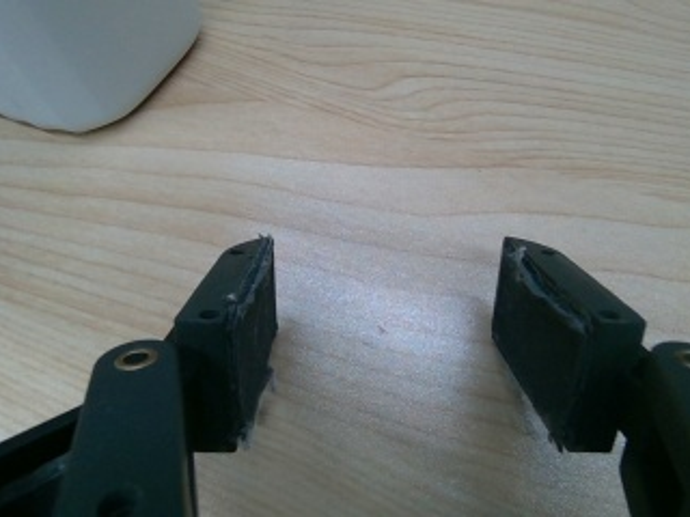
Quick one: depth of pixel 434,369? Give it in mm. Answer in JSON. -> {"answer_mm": 104}
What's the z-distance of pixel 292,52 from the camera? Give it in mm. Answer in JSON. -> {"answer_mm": 160}
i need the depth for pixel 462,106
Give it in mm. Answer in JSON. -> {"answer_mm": 145}
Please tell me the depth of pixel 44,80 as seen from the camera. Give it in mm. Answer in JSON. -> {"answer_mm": 123}
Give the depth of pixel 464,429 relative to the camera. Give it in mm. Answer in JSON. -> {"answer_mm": 98}
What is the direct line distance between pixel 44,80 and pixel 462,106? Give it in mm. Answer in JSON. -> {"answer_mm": 118}
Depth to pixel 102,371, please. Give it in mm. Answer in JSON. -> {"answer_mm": 62}
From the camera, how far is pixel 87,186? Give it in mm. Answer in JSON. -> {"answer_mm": 135}
